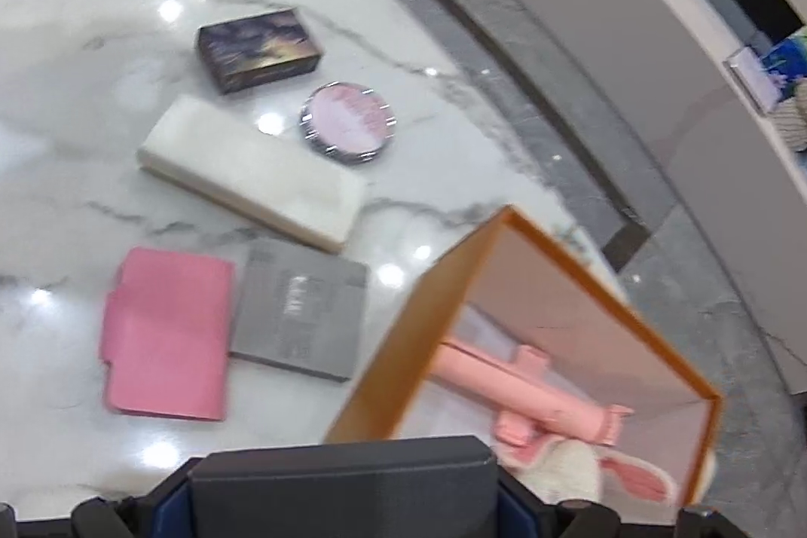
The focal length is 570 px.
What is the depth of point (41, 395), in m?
0.316
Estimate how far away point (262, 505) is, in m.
0.111
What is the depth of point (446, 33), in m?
1.178
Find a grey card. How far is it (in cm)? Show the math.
Pixel: (301, 296)
Edge pixels: (240, 294), (361, 322)
Size in pixels = √((361 − 240)² + (322 − 294)²) = 124 px
Physical size ≈ 8.0 cm
Distance from the camera = focal length × physical size ÷ size in pixels = 570 × 8.0 ÷ 124 = 36.8 cm
